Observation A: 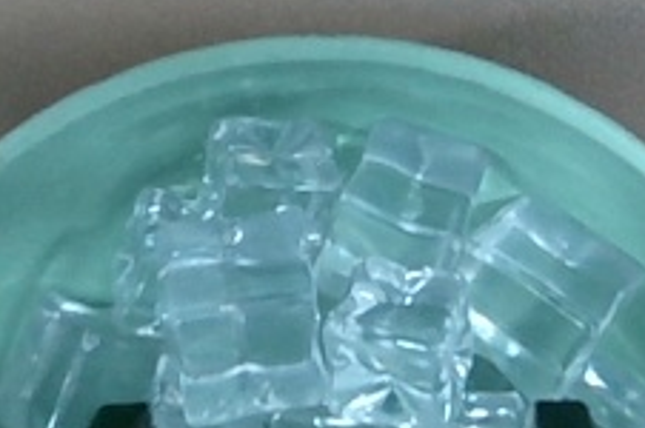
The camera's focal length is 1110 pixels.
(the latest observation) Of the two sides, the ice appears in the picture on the right.
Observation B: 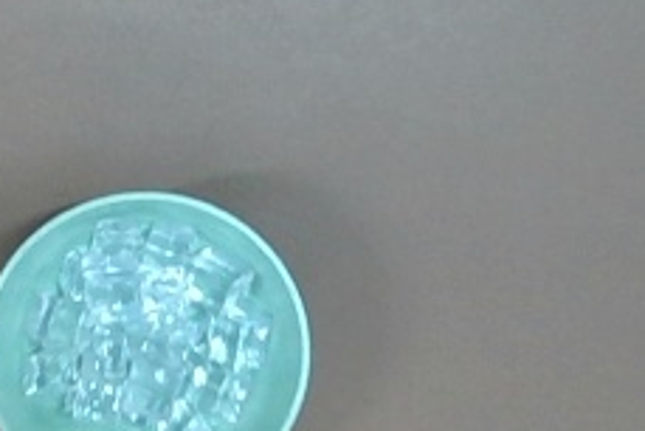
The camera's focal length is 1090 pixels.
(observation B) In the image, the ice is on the left.
